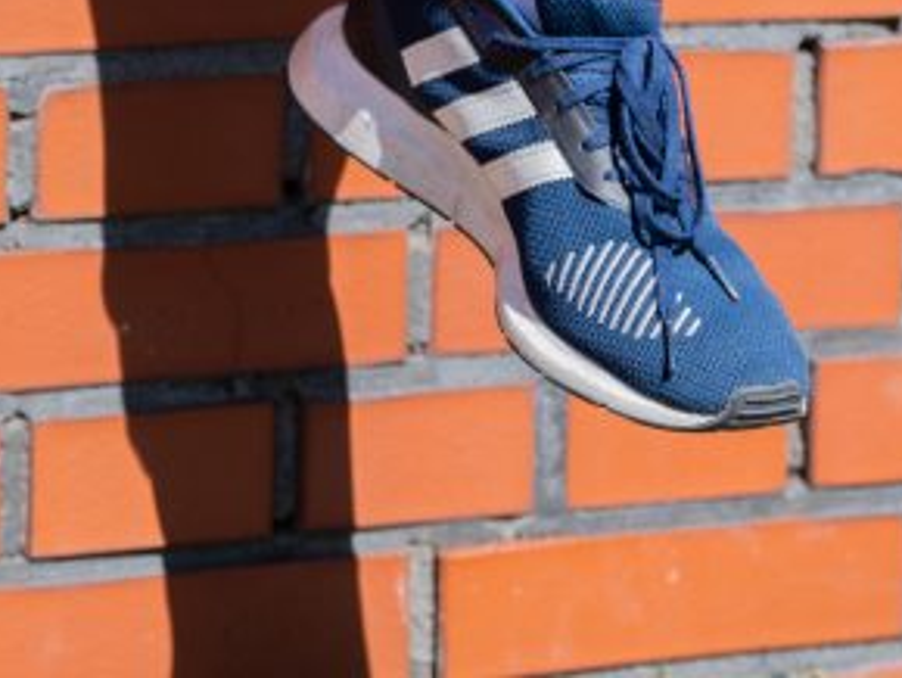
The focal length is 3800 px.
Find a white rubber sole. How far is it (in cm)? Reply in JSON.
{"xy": [455, 203], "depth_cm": 154.0}
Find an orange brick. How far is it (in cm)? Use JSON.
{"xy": [160, 309], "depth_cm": 173.5}
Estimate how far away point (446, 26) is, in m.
1.517
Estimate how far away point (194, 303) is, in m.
1.740
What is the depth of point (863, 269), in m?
1.806
